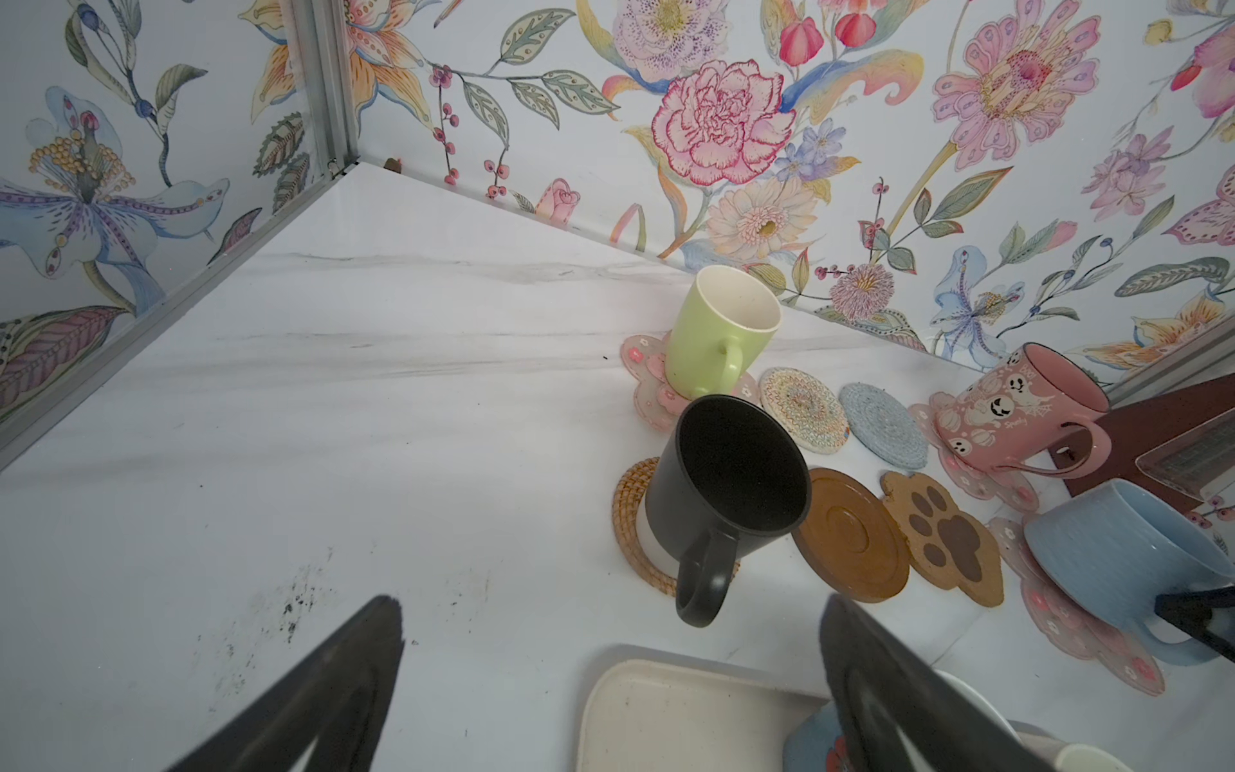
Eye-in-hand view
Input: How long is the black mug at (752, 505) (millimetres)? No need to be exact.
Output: 106
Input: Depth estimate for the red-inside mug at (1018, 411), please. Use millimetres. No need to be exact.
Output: 440
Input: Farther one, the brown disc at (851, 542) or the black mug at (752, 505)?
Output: brown disc
